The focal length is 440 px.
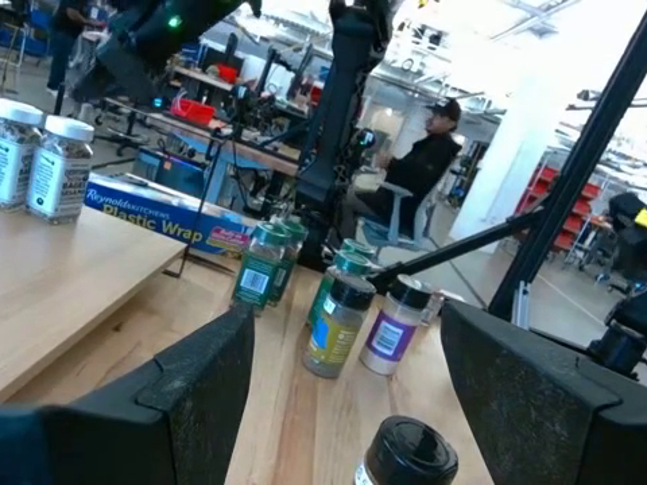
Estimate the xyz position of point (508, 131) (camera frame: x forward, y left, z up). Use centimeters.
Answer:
(433.7, -180.1, 108.4)

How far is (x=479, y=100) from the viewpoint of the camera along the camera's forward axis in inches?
180.47

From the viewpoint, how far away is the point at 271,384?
410 mm

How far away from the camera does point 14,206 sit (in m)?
0.44

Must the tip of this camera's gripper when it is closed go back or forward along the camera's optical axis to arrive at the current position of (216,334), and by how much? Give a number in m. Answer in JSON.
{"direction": "back", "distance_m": 0.026}

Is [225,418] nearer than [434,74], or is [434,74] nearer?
[225,418]

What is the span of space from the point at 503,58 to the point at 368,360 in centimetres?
475.2

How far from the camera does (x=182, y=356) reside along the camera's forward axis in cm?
7.3

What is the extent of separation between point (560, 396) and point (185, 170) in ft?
8.62

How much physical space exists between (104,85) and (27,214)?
0.16 meters

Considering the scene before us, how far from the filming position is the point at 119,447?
0.04 m

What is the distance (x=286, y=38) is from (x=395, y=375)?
416.9 centimetres

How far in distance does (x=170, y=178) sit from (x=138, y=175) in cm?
26.2

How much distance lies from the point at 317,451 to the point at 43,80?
4.83m

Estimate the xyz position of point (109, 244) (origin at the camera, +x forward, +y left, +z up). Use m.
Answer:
(0.458, 0.230, -0.002)

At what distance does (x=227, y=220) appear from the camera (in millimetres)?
661

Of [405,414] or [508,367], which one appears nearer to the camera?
[508,367]

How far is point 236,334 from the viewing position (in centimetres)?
8.6

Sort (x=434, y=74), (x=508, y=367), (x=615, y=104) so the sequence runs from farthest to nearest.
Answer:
(x=434, y=74)
(x=615, y=104)
(x=508, y=367)

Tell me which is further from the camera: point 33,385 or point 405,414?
point 405,414

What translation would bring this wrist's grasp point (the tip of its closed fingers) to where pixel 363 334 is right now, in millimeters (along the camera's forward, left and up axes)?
(476, -47, -103)

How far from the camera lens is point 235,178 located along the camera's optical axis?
2464mm

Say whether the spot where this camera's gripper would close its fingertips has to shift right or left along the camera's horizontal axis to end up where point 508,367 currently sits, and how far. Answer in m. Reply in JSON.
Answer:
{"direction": "right", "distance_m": 0.028}

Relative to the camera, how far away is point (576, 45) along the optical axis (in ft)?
13.64

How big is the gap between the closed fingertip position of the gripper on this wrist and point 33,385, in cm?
30.0

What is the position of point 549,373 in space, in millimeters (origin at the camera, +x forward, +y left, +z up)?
(68, -35, -20)

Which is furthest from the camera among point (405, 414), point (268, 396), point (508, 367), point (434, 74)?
point (434, 74)
